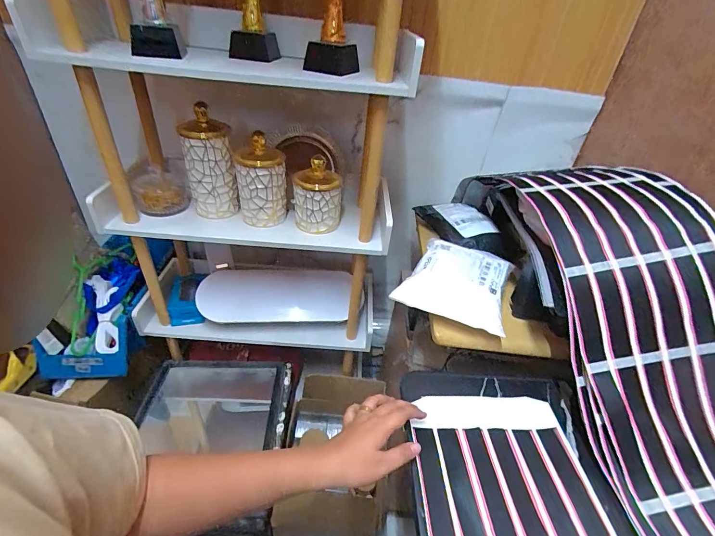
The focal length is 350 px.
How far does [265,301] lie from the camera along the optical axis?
90.4 cm

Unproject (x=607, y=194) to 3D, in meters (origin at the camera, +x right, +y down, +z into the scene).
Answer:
(0.392, -0.116, 0.555)

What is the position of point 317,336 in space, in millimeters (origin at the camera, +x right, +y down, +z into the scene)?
(-102, 176, 910)

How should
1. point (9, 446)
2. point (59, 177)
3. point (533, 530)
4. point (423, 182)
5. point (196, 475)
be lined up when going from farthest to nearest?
point (423, 182), point (59, 177), point (533, 530), point (196, 475), point (9, 446)

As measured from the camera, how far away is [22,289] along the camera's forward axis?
797 mm

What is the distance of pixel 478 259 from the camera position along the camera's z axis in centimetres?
61.0

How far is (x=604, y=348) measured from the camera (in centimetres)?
46.0

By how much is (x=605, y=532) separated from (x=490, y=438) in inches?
5.73

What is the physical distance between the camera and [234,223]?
0.750 meters

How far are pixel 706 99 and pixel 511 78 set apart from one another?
1.211 ft

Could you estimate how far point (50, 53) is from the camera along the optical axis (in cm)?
55.2

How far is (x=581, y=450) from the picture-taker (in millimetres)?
457

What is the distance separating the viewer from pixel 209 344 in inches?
41.57

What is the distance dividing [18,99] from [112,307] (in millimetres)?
484

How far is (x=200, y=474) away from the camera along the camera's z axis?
1.195 feet

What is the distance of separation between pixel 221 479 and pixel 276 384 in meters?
0.571

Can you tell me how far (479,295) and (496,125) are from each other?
1.889ft

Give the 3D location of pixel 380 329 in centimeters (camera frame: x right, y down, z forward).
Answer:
(7.6, 20.3, 117.3)

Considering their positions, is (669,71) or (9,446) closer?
(9,446)

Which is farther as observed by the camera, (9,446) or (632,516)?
(632,516)

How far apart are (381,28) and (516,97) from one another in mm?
408

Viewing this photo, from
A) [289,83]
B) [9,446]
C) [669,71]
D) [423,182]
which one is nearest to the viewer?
[9,446]
